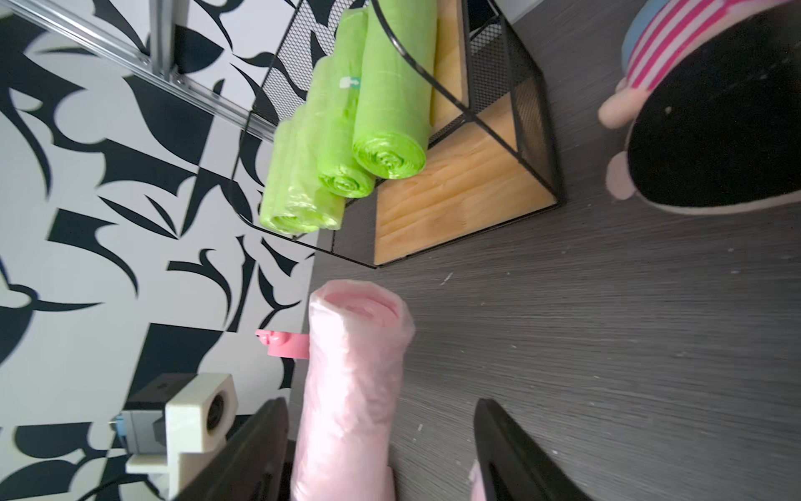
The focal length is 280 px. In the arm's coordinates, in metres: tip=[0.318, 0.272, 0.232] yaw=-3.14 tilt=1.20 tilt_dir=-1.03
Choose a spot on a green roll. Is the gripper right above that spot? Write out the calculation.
Green roll: at (393, 127)
Where the gripper would land: (612, 410)
Gap right in the picture ≈ -0.007 m
Gap up in the picture ≈ 0.141 m
Picture right, in the arm's axes = (cos(yaw), sin(yaw)) = (cos(-3.14), sin(-3.14)) = (-1.000, -0.002)
Picture up, in the arm's axes = (-sin(yaw), cos(yaw)) = (0.002, -1.000)
Move = gap right · picture right + gap up · picture up = -0.007 · (-1.000, -0.002) + 0.141 · (0.002, -1.000) = (0.007, -0.141) m
Target = tip + move = (0.318, 0.272) + (0.007, -0.141) = (0.325, 0.131) m
Length of the move = √(0.007² + (-0.141)²) = 0.141 m
Lined up (within 0.02 m)? 0.141 ≥ 0.02, so no
